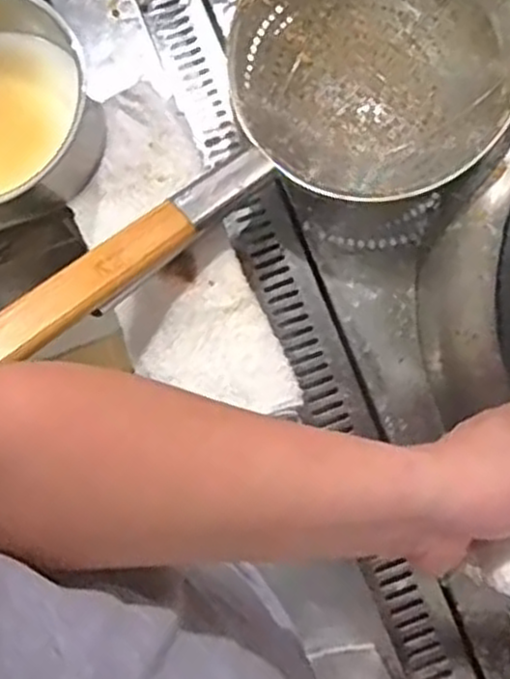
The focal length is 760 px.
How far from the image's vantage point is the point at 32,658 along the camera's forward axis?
0.957ft

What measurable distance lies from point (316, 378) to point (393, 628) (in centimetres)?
22.2

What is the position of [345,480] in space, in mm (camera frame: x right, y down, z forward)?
(43, 65, 375)

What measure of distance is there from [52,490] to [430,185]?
421 mm

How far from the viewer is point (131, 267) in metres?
0.561

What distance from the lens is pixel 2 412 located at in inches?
12.10

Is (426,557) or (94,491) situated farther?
(426,557)

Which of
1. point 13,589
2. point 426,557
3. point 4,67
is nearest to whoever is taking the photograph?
point 13,589

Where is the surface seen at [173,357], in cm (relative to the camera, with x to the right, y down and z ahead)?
(-6.6, 1.2, 62.5)

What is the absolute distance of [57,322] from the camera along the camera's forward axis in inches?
20.97

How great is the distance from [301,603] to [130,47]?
502 mm

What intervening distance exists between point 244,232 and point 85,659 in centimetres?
47.3

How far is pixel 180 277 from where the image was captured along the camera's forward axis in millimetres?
629

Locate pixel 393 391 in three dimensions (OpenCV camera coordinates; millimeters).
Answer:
(126, 44, 708)

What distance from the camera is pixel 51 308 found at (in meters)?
0.532

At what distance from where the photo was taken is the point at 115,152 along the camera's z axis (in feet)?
2.107

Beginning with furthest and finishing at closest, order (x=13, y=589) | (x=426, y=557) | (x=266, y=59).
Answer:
(x=266, y=59) > (x=426, y=557) > (x=13, y=589)

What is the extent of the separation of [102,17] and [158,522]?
0.506m

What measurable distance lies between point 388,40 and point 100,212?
1.023 ft

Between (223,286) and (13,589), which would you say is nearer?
(13,589)

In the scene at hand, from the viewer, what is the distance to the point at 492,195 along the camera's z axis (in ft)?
2.098

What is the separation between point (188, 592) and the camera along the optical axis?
41.7 cm
